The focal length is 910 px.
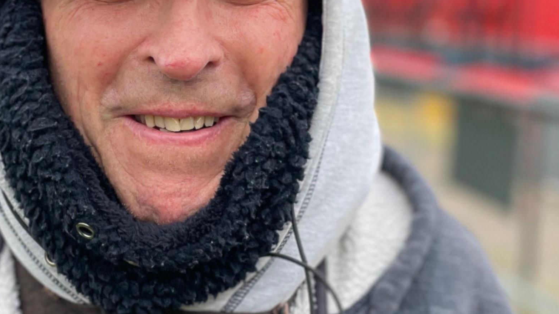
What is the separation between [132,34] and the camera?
1.11 meters

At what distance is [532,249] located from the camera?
496cm

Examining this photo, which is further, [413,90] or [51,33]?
[413,90]

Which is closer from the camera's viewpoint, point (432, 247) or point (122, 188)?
point (122, 188)

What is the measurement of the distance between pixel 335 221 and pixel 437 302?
214 mm

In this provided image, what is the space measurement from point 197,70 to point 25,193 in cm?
27

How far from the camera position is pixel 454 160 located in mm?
5571

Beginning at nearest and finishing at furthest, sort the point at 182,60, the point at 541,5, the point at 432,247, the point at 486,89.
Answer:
the point at 182,60 → the point at 432,247 → the point at 486,89 → the point at 541,5

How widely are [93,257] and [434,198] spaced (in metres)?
0.57

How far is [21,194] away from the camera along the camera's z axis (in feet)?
3.72

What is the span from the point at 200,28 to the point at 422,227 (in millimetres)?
491

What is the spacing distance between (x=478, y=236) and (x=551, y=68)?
490 cm

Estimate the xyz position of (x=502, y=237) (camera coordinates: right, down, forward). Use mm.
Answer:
(1206, 438, 5189)

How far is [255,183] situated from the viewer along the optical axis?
111 centimetres

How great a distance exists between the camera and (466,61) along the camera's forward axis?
1113cm

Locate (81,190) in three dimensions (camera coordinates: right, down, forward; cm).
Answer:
(-25, 4, 111)

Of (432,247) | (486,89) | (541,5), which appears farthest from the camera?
(541,5)

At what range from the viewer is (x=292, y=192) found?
115 centimetres

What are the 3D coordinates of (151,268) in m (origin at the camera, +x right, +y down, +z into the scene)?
(-0.16, 0.14, 1.12)

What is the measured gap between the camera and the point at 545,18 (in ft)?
34.0

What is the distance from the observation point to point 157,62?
3.61 feet

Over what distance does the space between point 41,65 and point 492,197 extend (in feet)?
14.4
